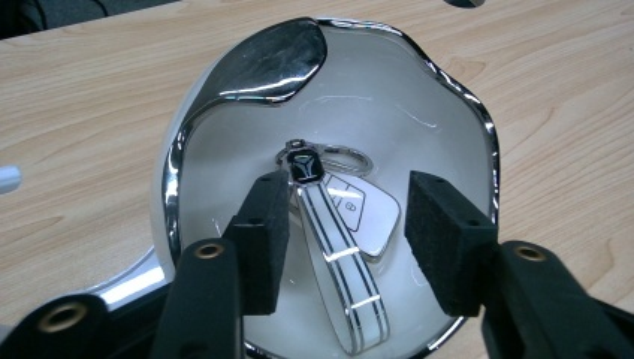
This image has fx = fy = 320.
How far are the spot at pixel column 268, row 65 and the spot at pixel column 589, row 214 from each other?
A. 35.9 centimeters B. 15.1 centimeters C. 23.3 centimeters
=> C. 23.3 centimeters
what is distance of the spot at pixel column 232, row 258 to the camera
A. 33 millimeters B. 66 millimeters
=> B. 66 millimeters
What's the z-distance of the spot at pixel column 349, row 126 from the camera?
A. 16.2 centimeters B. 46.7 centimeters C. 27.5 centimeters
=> A. 16.2 centimeters
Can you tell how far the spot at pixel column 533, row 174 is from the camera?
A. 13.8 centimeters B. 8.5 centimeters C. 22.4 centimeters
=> C. 22.4 centimeters
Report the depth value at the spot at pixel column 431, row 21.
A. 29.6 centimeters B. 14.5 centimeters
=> A. 29.6 centimeters
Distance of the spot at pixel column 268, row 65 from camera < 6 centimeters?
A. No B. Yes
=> A. No
